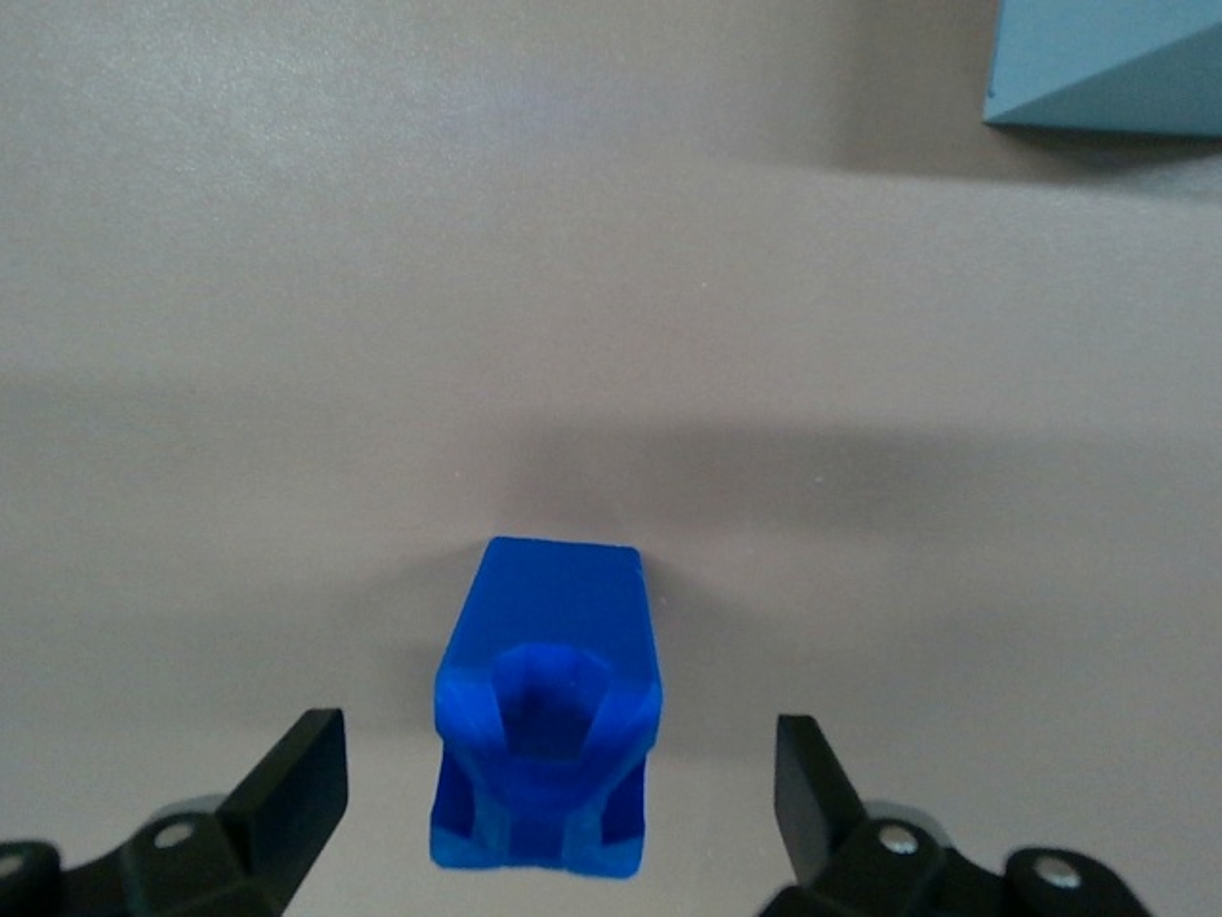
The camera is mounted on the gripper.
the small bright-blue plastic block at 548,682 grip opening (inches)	1.8
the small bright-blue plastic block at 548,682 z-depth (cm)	15.7
